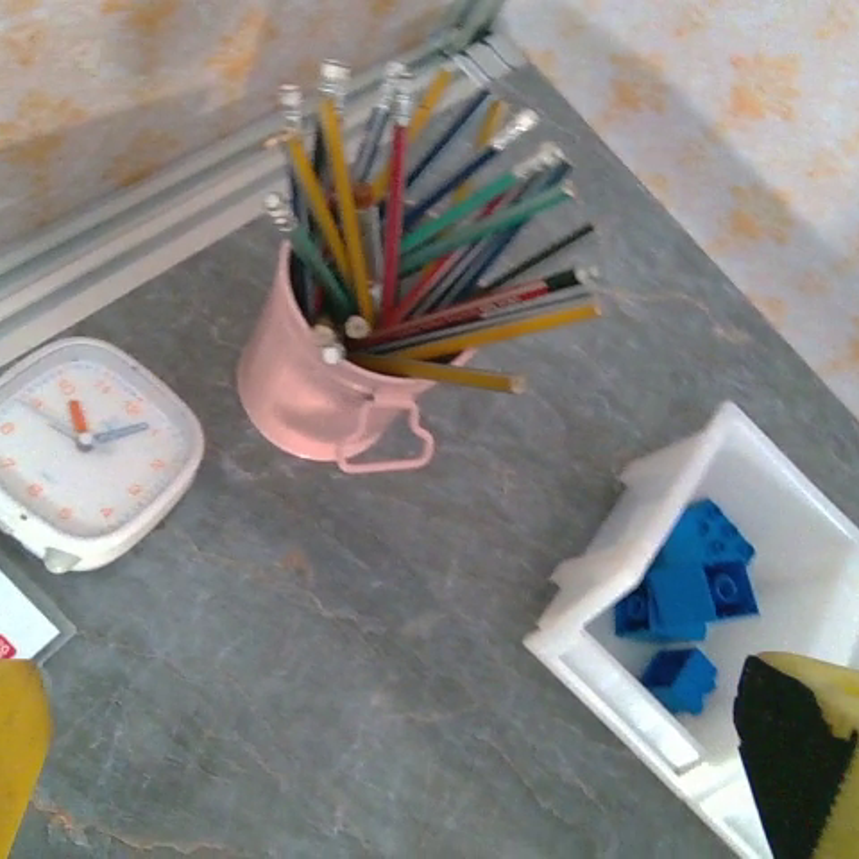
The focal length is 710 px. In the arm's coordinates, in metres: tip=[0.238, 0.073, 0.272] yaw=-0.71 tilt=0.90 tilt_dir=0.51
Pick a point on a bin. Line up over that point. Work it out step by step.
Bin: pixel (743, 457)
Where the gripper would land: (164, 705)
Gap right in the image: about 0.312 m
Gap up in the image: about 0.135 m
Image right, in the arm's axes = (cos(yaw), sin(yaw)) = (cos(-0.71), sin(-0.71)) = (0.758, -0.652)
Image up, in the arm's axes = (-sin(yaw), cos(yaw)) = (0.652, 0.758)
Move = gap right * image right + gap up * image up = 0.312 * (0.758, -0.652) + 0.135 * (0.652, 0.758) = (0.325, -0.101) m
Target = tip + move = (0.238, 0.073) + (0.325, -0.101) = (0.563, -0.028) m
Distance to move = sqrt(0.325^2 + (-0.101)^2) = 0.340 m
Lined up already (within 0.02 m)? 0.340 >= 0.02, so no
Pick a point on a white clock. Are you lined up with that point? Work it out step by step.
White clock: pixel (74, 448)
Where the gripper would land: (164, 705)
Gap right in the image: about -0.053 m
Gap up in the image: about 0.108 m
Image right, in the arm's axes = (cos(yaw), sin(yaw)) = (cos(-0.71), sin(-0.71)) = (0.758, -0.652)
Image up, in the arm's axes = (-sin(yaw), cos(yaw)) = (0.652, 0.758)
Move = gap right * image right + gap up * image up = -0.053 * (0.758, -0.652) + 0.108 * (0.652, 0.758) = (0.030, 0.116) m
Target = tip + move = (0.238, 0.073) + (0.030, 0.116) = (0.268, 0.189) m
Distance to move = sqrt(0.030^2 + 0.116^2) = 0.120 m
Lined up (within 0.02 m)? 0.120 >= 0.02, so no
